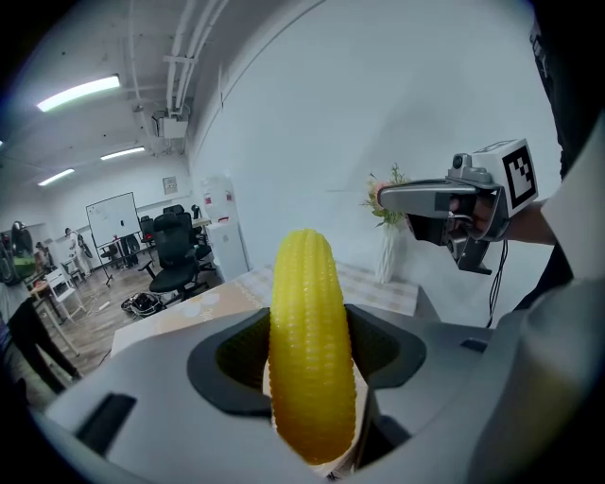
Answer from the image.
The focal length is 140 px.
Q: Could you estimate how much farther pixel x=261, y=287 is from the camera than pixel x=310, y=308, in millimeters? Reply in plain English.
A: 411 mm, approximately.
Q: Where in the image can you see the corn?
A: x=307, y=340
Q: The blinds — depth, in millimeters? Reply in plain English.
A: I'd need a view that shows the blinds, and this one doesn't.
